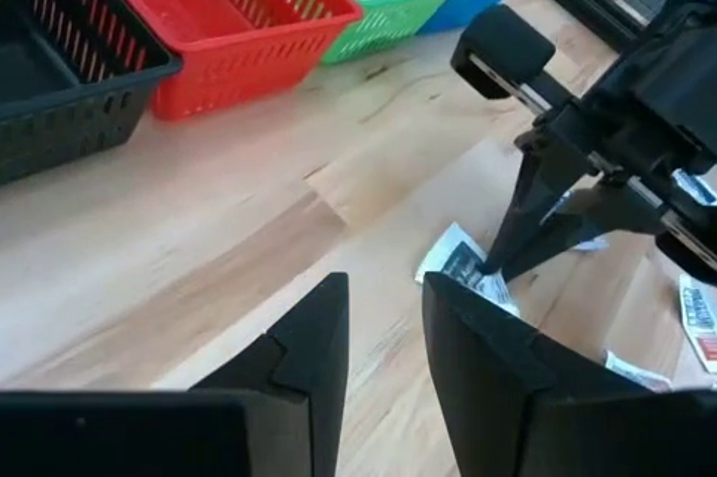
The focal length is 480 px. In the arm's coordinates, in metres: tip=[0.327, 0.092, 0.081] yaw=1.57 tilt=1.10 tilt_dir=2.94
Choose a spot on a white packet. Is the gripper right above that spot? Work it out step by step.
White packet: at (707, 336)
Spot straight below the gripper: (281, 421)
Offset right in the picture ≈ 0.269 m
Offset up in the picture ≈ 0.081 m
Picture right, in the arm's axes = (cos(yaw), sin(yaw)) = (cos(1.57), sin(1.57)) = (0.001, 1.000)
Picture up, in the arm's axes = (-sin(yaw), cos(yaw)) = (-1.000, 0.001)
Move = offset right × picture right + offset up × picture up = 0.269 × (0.001, 1.000) + 0.081 × (-1.000, 0.001) = (-0.081, 0.269) m
New position = tip + move = (0.327, 0.092) + (-0.081, 0.269) = (0.246, 0.361) m
Distance to move = √((-0.081)² + 0.269²) = 0.281 m
Lined up (within 0.02 m)? 0.281 ≥ 0.02, so no
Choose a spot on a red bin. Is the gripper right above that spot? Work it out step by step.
Red bin: at (240, 2)
Spot straight below the gripper: (281, 421)
Offset right in the picture ≈ -0.053 m
Offset up in the picture ≈ 0.235 m
Picture right, in the arm's axes = (cos(yaw), sin(yaw)) = (cos(1.57), sin(1.57)) = (0.001, 1.000)
Picture up, in the arm's axes = (-sin(yaw), cos(yaw)) = (-1.000, 0.001)
Move = offset right × picture right + offset up × picture up = -0.053 × (0.001, 1.000) + 0.235 × (-1.000, 0.001) = (-0.235, -0.053) m
New position = tip + move = (0.327, 0.092) + (-0.235, -0.053) = (0.092, 0.039) m
Distance to move = √((-0.235)² + (-0.053)²) = 0.241 m
Lined up (within 0.02 m)? 0.241 ≥ 0.02, so no
